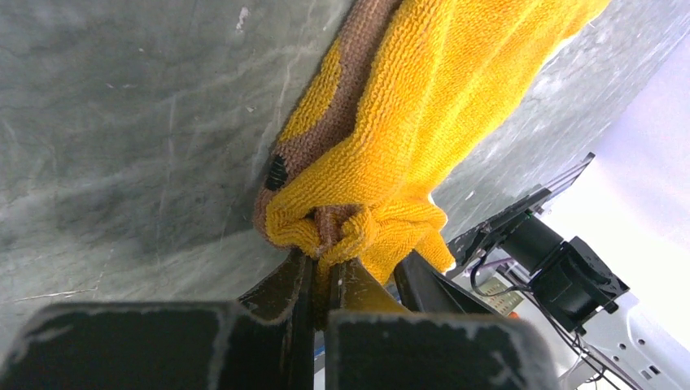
**The cloth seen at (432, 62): left or right of the hand?**
right

